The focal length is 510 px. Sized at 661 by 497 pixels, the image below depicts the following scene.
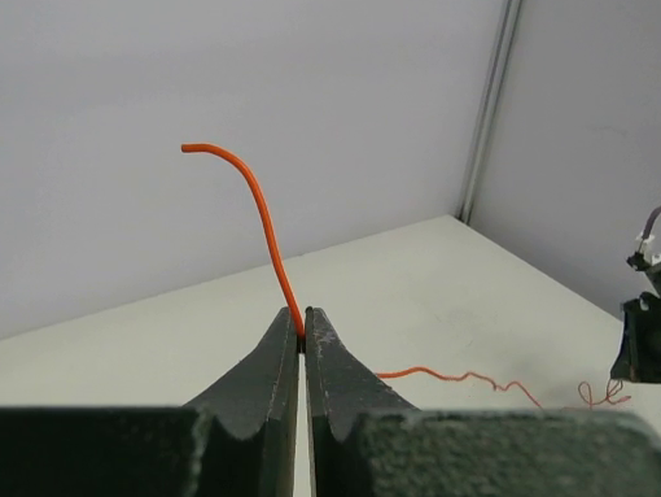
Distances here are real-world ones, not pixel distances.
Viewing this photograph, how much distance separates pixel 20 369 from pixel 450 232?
2.836 feet

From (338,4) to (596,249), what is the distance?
0.65 m

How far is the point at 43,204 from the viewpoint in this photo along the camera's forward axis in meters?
0.70

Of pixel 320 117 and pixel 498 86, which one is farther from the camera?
pixel 498 86

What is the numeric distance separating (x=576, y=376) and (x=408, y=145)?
1.732 ft

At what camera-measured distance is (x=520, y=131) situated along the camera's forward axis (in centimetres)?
107.2

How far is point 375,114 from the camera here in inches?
37.83

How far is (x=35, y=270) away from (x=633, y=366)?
2.692 feet

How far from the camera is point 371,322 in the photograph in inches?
33.96

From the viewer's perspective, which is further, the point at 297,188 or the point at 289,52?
the point at 297,188

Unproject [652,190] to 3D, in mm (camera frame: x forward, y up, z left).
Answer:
(880, 98, -545)

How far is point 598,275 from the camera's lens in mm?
998

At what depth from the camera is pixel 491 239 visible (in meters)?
1.20

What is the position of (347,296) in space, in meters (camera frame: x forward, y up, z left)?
(0.919, -0.087, -0.031)

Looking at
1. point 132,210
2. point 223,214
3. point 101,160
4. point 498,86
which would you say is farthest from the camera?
point 498,86

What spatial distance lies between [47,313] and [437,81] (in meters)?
0.82

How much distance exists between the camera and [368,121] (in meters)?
0.96

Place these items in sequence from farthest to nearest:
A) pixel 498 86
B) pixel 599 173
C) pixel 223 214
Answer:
pixel 498 86, pixel 599 173, pixel 223 214

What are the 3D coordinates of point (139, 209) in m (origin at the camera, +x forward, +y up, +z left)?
(0.791, 0.061, 0.302)

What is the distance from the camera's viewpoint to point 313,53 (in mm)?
829

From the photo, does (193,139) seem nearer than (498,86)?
Yes

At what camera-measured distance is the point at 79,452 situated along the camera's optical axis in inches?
1.22

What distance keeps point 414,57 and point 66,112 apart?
0.60 metres
